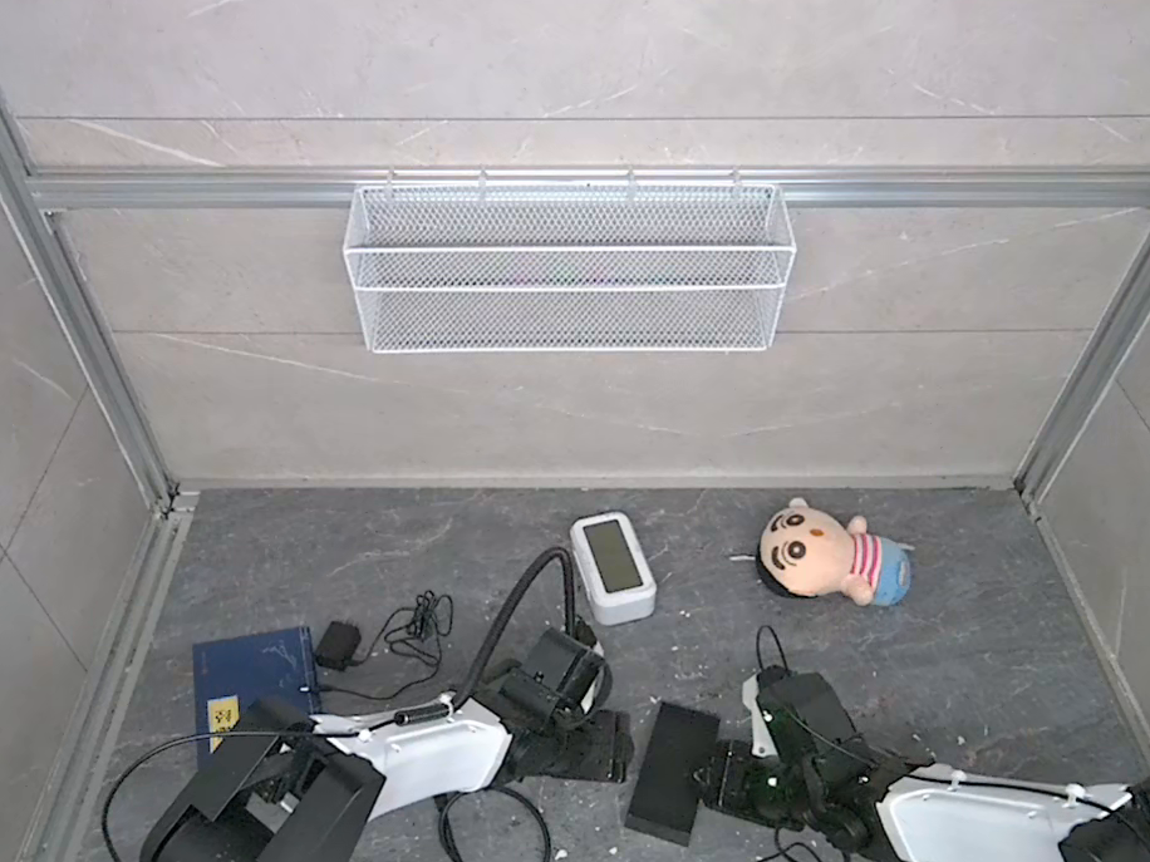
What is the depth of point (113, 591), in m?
1.180
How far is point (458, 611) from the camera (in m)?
1.102
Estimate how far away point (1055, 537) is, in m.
1.250
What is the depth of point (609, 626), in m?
1.080
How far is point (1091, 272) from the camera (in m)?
1.034
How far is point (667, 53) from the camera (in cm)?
85.1
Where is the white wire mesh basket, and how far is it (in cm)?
(419, 280), 90.4 cm
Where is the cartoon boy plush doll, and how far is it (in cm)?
(802, 551), 105.7 cm
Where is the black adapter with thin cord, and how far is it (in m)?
(418, 633), 1.073 m
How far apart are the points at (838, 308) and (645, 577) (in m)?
0.381
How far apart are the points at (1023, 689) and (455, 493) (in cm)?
73.3
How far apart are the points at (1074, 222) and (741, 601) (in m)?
0.547
